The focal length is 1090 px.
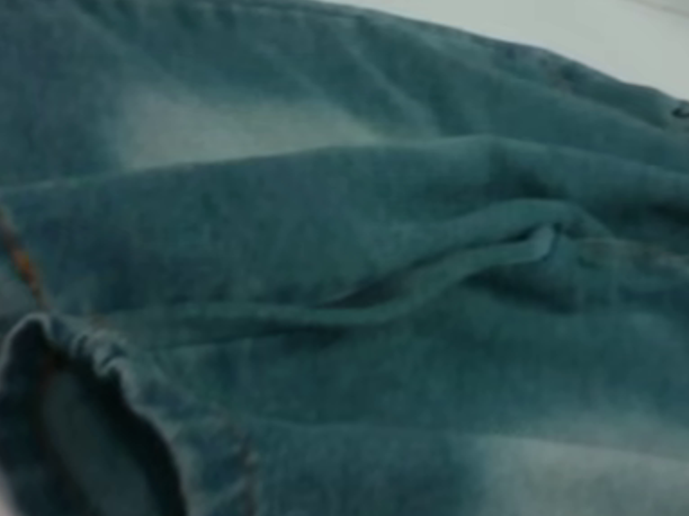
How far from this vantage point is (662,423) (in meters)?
0.377

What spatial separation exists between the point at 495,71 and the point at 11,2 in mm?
246

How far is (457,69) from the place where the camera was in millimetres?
489

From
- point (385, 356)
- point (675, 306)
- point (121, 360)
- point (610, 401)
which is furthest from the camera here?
point (675, 306)

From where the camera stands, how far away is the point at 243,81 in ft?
1.317

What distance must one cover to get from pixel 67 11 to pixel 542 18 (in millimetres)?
376

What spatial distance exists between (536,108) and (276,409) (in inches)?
10.41

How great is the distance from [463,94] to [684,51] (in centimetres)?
38.1

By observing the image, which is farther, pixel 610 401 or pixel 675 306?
pixel 675 306

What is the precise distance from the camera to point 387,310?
305 mm

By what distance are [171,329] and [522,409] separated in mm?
128

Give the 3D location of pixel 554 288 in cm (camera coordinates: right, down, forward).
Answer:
(7.4, 1.1, 38.3)

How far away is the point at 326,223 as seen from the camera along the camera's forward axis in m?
0.303

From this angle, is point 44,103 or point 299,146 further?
point 299,146

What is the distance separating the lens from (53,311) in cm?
23.4

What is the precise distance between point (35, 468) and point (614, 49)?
0.562 meters

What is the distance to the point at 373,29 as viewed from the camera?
1.599 ft

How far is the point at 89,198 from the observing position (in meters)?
0.253

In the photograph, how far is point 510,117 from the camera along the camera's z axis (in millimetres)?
485

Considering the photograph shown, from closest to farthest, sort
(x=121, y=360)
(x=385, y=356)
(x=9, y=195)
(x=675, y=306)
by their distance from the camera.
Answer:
(x=121, y=360)
(x=9, y=195)
(x=385, y=356)
(x=675, y=306)

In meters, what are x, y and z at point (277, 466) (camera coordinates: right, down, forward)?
(-0.013, 0.040, 0.209)

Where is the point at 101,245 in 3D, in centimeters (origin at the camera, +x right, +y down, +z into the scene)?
(-5.5, -0.3, 25.1)

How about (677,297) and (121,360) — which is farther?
(677,297)
